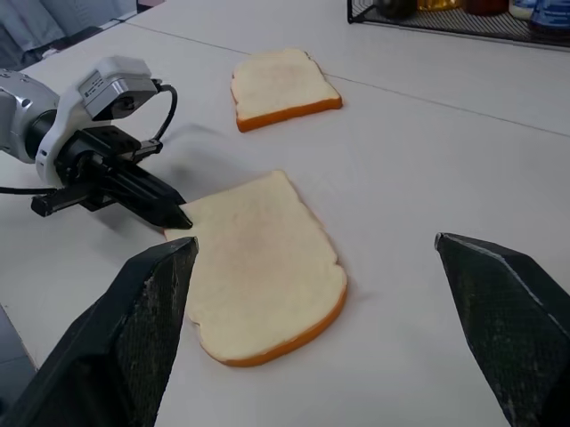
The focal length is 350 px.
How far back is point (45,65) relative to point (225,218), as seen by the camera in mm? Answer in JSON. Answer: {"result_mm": 337}
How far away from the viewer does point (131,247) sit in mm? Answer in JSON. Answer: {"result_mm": 286}
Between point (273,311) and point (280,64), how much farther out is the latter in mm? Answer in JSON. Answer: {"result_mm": 215}
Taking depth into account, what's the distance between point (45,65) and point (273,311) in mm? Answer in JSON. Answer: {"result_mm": 654}
